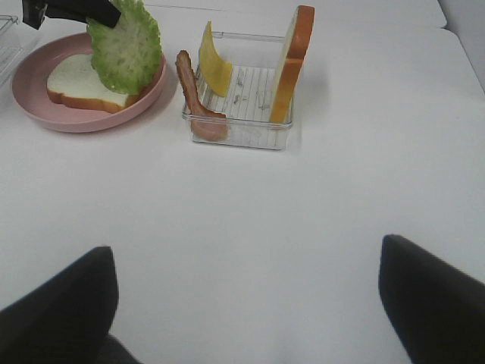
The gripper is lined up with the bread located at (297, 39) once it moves 6.6 cm to the right and 5.5 cm up.
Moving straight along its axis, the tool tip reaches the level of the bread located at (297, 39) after 33.4 cm.
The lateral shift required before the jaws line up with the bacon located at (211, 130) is 3.2 cm to the left.
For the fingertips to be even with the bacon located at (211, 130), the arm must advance 34.8 cm.
